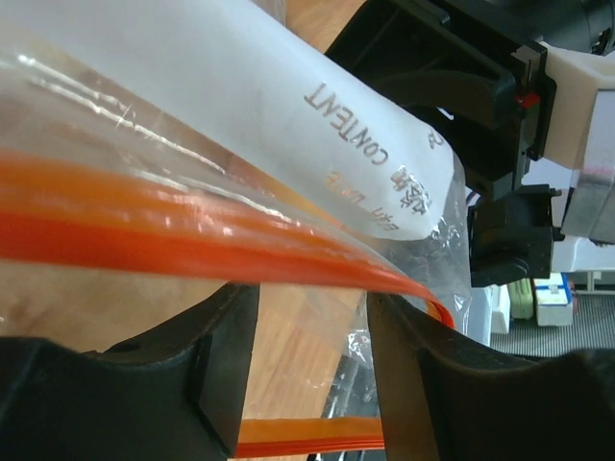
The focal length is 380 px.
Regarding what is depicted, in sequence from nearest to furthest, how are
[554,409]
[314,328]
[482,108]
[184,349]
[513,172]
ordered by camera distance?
[554,409]
[184,349]
[482,108]
[513,172]
[314,328]

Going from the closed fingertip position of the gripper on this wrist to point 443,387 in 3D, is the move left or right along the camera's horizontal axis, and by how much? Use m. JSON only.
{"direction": "right", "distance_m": 0.022}

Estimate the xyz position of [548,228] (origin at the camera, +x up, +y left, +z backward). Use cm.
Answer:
(0.5, -20.2, -31.9)

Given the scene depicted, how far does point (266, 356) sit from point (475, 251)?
0.724 feet

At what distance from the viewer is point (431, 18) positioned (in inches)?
6.53

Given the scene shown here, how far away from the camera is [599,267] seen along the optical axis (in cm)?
31.8

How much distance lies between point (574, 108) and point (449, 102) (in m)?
0.047

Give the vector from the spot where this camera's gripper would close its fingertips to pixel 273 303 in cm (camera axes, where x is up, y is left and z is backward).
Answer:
(-2.6, 2.5, -9.0)

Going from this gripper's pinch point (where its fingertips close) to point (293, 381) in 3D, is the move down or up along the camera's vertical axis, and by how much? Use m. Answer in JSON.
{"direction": "down", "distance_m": 0.081}

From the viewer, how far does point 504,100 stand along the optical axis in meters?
0.142

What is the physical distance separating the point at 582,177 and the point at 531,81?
0.045m

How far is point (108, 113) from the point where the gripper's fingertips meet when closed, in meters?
0.109

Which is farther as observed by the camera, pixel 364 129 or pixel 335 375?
pixel 335 375

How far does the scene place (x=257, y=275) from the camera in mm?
85

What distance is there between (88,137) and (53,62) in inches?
1.10

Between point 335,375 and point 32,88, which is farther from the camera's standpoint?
point 335,375

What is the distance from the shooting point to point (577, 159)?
0.150 m

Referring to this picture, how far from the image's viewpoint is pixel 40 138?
5.28 inches

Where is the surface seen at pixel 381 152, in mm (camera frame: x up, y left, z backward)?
(25, -21, -114)

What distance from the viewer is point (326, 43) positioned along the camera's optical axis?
32.2 cm

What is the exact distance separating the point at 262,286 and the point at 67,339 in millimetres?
112

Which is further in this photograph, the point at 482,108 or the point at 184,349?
the point at 482,108

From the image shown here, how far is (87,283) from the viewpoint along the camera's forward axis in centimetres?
14.6

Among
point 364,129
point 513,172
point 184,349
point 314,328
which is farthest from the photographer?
point 314,328

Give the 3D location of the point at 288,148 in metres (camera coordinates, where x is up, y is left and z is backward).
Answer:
(0.025, 0.007, -0.112)

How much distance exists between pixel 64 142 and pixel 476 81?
0.158 m

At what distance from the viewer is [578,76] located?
0.136 m
